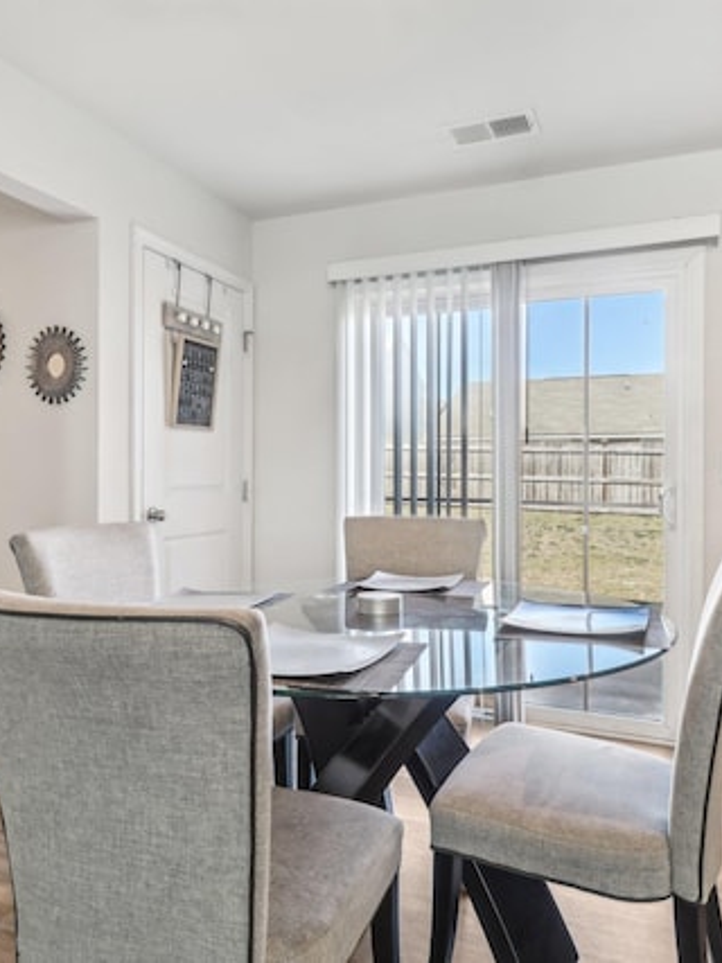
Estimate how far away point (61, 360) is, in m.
2.805
